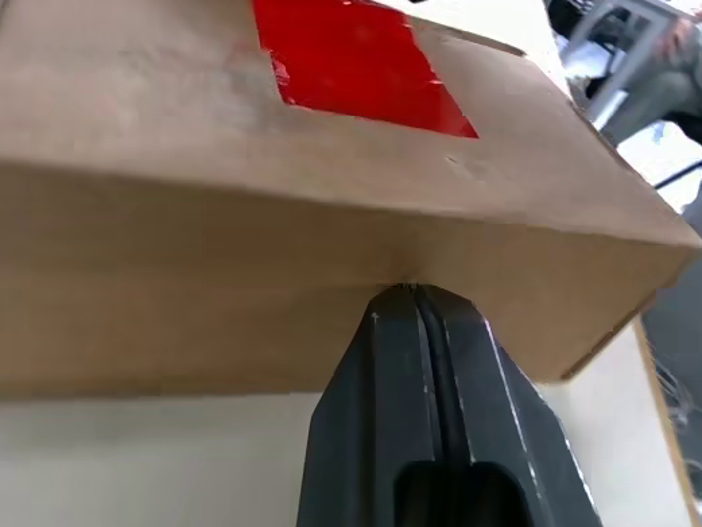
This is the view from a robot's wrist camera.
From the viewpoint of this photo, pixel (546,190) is 10.5 centimetres away.
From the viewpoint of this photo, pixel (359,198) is 8.1 centimetres away.
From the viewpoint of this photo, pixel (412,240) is 8.9 centimetres away.
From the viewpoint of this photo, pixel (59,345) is 9.0 centimetres away.
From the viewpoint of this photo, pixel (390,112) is 10.9 centimetres away.
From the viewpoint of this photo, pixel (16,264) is 7.6 centimetres away.
